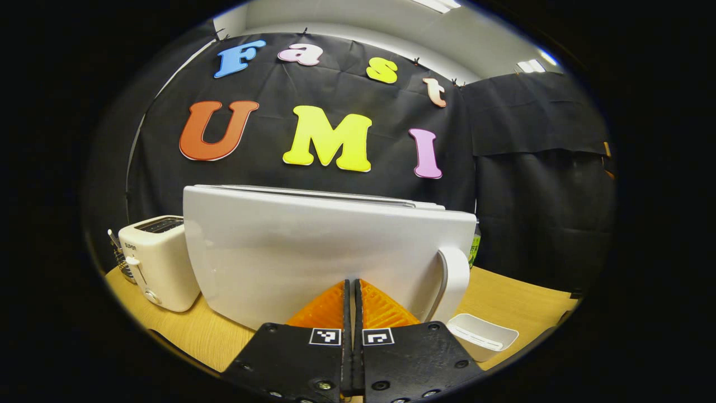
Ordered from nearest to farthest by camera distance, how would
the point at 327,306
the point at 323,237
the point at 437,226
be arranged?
the point at 327,306 < the point at 323,237 < the point at 437,226

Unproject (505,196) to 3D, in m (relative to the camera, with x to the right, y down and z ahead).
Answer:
(0.844, -0.046, 0.761)

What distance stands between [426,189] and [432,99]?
665mm

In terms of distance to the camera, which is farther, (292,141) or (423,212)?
(292,141)

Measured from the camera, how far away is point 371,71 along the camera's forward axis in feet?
2.384

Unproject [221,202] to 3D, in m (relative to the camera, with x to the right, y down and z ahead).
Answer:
(-0.101, -0.001, 0.106)

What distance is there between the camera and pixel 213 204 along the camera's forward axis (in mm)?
104

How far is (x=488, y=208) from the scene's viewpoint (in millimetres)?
863

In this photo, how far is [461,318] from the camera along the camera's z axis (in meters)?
0.219

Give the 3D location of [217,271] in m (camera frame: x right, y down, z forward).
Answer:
(-0.119, 0.066, 0.107)

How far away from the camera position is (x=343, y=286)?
125 mm

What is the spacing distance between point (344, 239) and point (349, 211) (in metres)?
0.024

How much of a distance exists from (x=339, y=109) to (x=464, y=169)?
30.71 inches

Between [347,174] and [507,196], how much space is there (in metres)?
0.893

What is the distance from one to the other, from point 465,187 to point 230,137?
119.0cm

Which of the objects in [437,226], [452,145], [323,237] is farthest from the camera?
[452,145]

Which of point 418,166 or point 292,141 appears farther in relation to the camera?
point 418,166

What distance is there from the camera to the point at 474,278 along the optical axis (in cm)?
44.9

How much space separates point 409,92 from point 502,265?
125.3 cm

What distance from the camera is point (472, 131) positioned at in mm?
928

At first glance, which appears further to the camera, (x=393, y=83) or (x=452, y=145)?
(x=452, y=145)

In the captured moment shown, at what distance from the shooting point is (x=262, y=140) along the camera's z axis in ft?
1.864

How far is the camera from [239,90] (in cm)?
49.2
